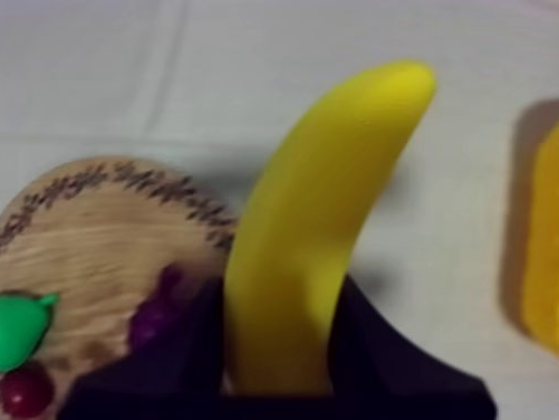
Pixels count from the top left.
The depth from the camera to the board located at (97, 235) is 345 millimeters.
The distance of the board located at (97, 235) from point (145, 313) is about 96 millimeters.
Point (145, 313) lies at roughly 290 millimeters from the camera.
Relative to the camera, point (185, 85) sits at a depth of 362 millimeters.
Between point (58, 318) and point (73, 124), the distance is 176 millimeters.
